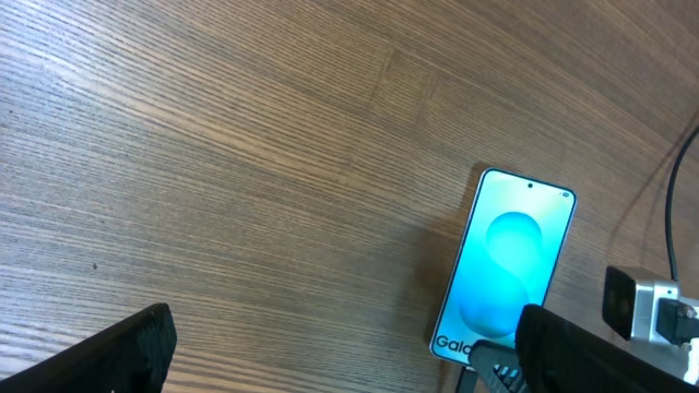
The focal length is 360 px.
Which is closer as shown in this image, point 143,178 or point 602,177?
point 143,178

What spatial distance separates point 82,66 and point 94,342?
0.168m

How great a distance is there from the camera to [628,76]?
29.9 cm

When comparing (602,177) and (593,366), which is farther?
(602,177)

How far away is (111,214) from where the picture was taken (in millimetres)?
191

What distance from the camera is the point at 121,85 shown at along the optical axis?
0.185 meters

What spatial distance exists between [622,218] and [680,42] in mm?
165

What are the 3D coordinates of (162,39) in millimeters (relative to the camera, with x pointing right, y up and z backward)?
(-101, 85, -188)

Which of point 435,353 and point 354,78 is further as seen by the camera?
point 435,353

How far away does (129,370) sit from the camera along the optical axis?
0.077 metres

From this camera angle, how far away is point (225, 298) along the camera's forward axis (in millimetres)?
217

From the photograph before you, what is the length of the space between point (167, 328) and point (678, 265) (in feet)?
1.530

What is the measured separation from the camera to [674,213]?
34.4 cm

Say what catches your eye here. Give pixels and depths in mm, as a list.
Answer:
- phone (505, 268): 271 mm

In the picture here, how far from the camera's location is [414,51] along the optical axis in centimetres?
23.5

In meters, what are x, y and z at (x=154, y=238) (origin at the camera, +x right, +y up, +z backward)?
(-0.111, -0.023, -0.200)

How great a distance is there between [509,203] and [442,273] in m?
0.073

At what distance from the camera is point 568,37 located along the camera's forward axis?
0.898 feet
